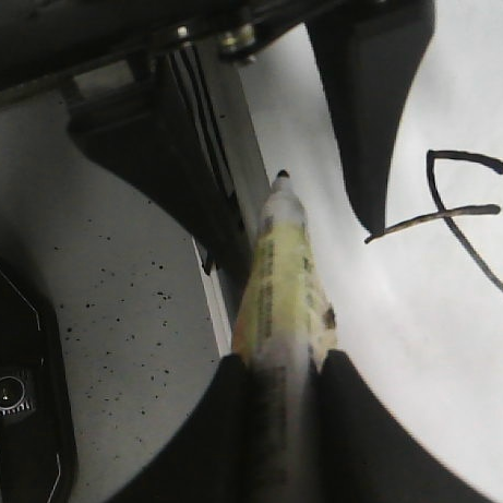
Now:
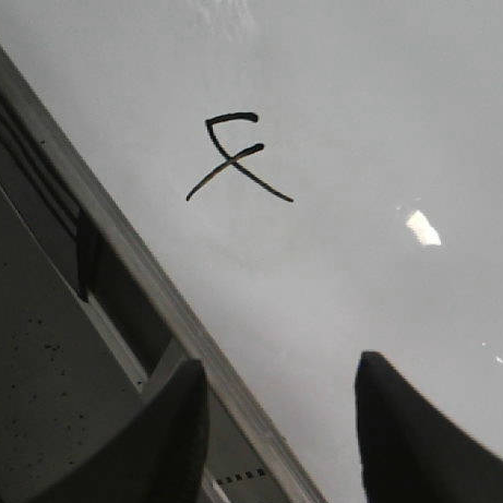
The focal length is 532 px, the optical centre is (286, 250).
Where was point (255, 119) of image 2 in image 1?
[502, 170]
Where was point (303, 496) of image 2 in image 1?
out of view
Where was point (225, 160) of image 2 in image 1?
[436, 211]
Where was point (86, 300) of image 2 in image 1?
[208, 273]
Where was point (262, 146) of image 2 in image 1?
[497, 210]
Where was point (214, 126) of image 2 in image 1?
[437, 161]
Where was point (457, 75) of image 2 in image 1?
out of view
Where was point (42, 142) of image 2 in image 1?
[220, 114]
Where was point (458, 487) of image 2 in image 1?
on the gripper
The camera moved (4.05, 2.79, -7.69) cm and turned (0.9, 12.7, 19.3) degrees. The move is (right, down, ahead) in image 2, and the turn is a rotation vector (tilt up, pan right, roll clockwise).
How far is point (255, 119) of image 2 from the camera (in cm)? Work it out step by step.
Same point in image 1: (502, 170)
Lens distortion: small
Corrected for the turn = (502, 170) rotated by (-0.9, -12.7, -19.3) degrees = (342, 139)
Shift in x = 342 - 255 = 87 px
Pixels from centre = 342 - 286 = 56 px
Depth = (focal length * move right - pixels from centre * move ahead) / shift = (532 * 4.05 - 56 * (-7.69)) / 87 = (2154.6 - (-430.64)) / 87 = 2585.24 / 87 = 29.7 cm
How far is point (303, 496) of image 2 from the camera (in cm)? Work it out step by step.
Same point in image 1: out of view, so can't triangulate
Depth by eye ≈ 30.9 cm
